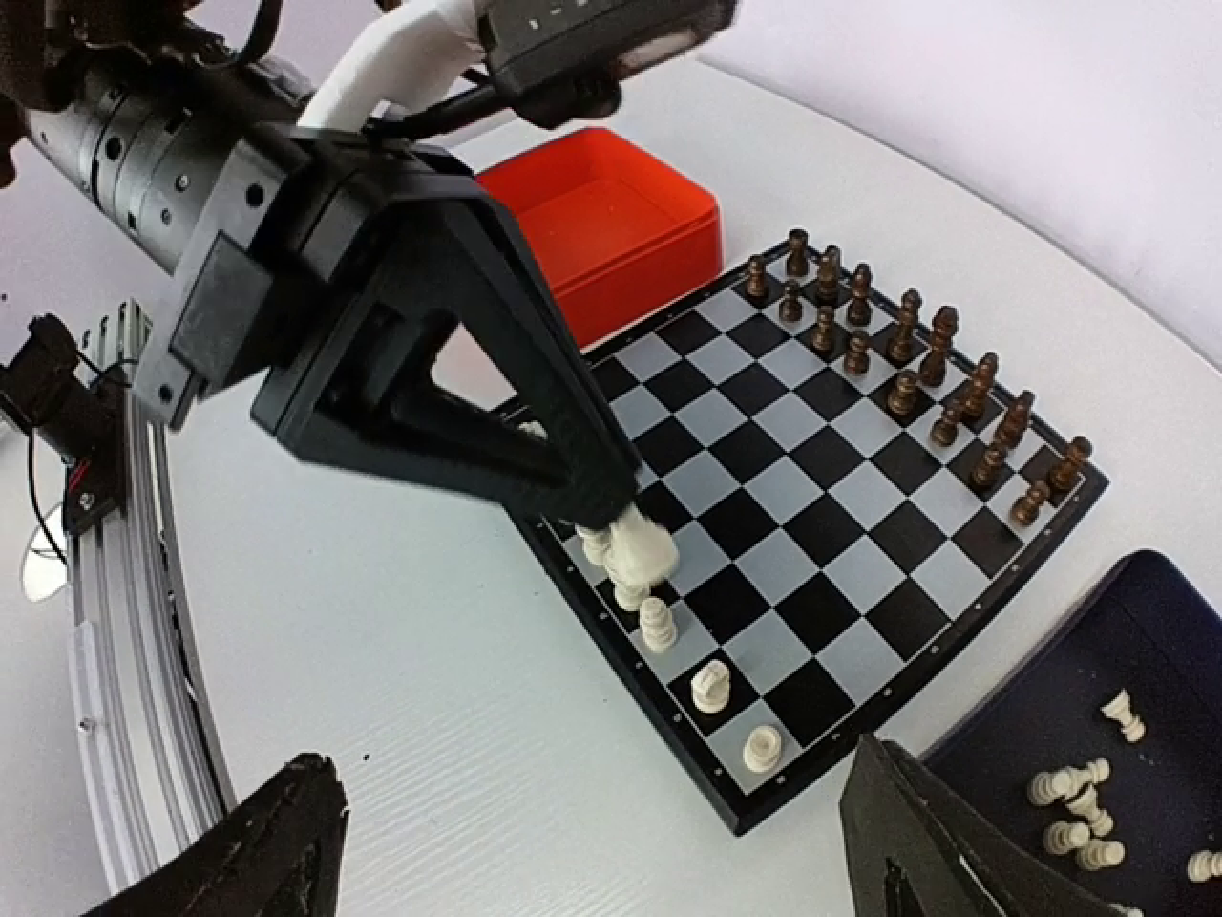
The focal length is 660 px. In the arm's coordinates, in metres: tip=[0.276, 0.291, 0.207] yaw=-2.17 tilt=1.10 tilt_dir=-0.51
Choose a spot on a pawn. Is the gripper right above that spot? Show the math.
Pawn: at (1024, 511)
Where the gripper would land: (676, 843)
Offset right in the picture ≈ 0.197 m
Offset up in the picture ≈ 0.135 m
Picture right, in the arm's axes = (cos(yaw), sin(yaw)) = (cos(-2.17), sin(-2.17)) = (-0.564, -0.826)
Picture up, in the arm's axes = (-sin(yaw), cos(yaw)) = (0.826, -0.564)
Move = offset right × picture right + offset up × picture up = 0.197 × (-0.564, -0.826) + 0.135 × (0.826, -0.564) = (0.000, -0.239) m
Goal = tip + move = (0.276, 0.291) + (0.000, -0.239) = (0.276, 0.052) m
Length of the move = √(0.000² + (-0.239)²) = 0.239 m
Lined up (within 0.02 m)? 0.239 ≥ 0.02, so no
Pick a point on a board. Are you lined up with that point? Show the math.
Board: at (846, 562)
Where the gripper would land: (676, 843)
Offset right in the picture ≈ 0.095 m
Offset up in the picture ≈ 0.125 m
Picture right, in the arm's axes = (cos(yaw), sin(yaw)) = (cos(-2.17), sin(-2.17)) = (-0.564, -0.826)
Picture up, in the arm's axes = (-sin(yaw), cos(yaw)) = (0.826, -0.564)
Move = offset right × picture right + offset up × picture up = 0.095 × (-0.564, -0.826) + 0.125 × (0.826, -0.564) = (0.050, -0.149) m
Goal = tip + move = (0.276, 0.291) + (0.050, -0.149) = (0.326, 0.142) m
Length of the move = √(0.050² + (-0.149)²) = 0.157 m
Lined up (within 0.02 m)? 0.157 ≥ 0.02, so no
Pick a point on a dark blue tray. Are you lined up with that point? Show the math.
Dark blue tray: at (1142, 635)
Where the gripper would land: (676, 843)
Offset right in the picture ≈ 0.261 m
Offset up in the picture ≈ 0.059 m
Picture right, in the arm's axes = (cos(yaw), sin(yaw)) = (cos(-2.17), sin(-2.17)) = (-0.564, -0.826)
Picture up, in the arm's axes = (-sin(yaw), cos(yaw)) = (0.826, -0.564)
Move = offset right × picture right + offset up × picture up = 0.261 × (-0.564, -0.826) + 0.059 × (0.826, -0.564) = (-0.098, -0.249) m
Goal = tip + move = (0.276, 0.291) + (-0.098, -0.249) = (0.178, 0.042) m
Length of the move = √((-0.098)² + (-0.249)²) = 0.268 m
Lined up (within 0.02 m)? 0.268 ≥ 0.02, so no
